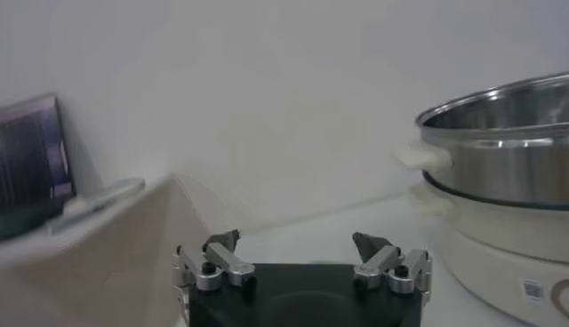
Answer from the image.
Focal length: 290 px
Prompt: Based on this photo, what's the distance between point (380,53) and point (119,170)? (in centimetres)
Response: My estimate is 64.5 centimetres.

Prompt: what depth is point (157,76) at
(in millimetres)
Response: Looks like 635 millimetres.

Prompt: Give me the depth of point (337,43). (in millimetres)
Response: It's roughly 604 millimetres from the lens.

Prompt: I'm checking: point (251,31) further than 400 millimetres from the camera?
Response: yes

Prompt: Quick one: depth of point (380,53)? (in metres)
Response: I'd say 0.605 metres.

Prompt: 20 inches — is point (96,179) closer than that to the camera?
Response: no

